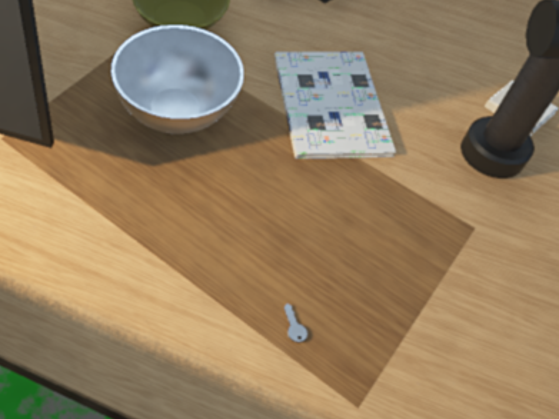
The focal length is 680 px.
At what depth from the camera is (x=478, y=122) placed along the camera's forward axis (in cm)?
85.7

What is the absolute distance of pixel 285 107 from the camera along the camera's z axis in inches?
34.12

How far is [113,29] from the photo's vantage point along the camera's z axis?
2.972 feet

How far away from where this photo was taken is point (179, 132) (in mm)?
778

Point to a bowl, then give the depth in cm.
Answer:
[176,77], 85.8 cm

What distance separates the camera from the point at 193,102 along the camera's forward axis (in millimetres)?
846

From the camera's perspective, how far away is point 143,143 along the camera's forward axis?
80.1cm

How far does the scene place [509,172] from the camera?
84.3 centimetres
